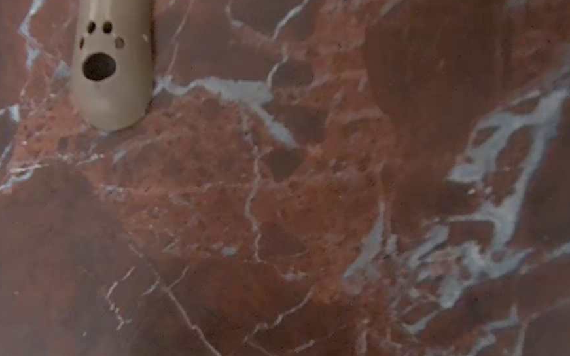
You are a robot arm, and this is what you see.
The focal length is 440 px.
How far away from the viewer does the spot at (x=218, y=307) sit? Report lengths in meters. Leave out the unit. 0.114
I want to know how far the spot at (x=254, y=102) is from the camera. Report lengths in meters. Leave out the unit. 0.117
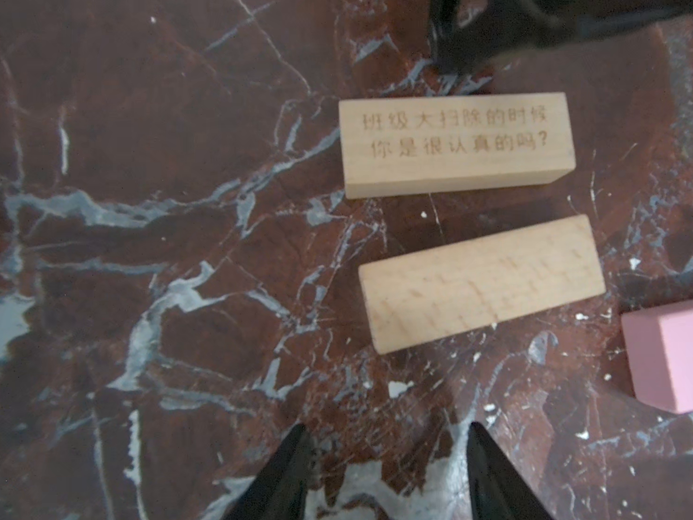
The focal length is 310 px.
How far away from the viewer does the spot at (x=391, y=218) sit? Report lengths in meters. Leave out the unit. 0.106
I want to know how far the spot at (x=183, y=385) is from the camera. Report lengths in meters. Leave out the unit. 0.102
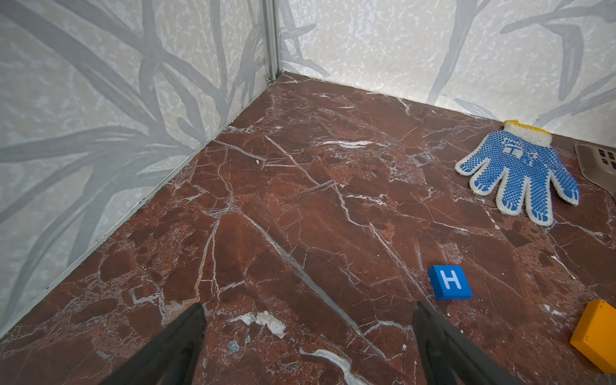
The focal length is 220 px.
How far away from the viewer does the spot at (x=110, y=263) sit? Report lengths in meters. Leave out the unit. 0.242
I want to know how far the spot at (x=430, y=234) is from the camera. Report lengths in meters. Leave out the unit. 0.272
